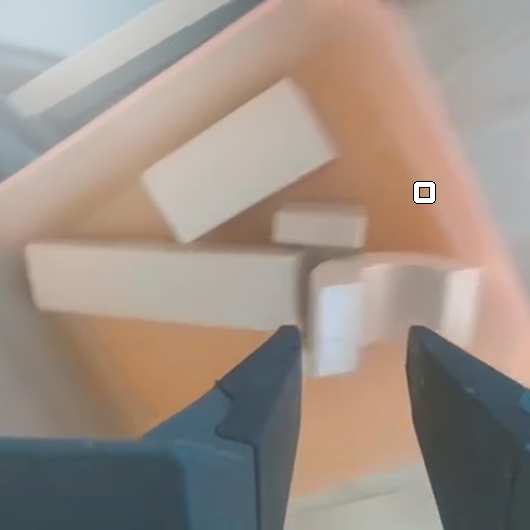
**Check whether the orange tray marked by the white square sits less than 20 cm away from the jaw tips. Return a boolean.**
True

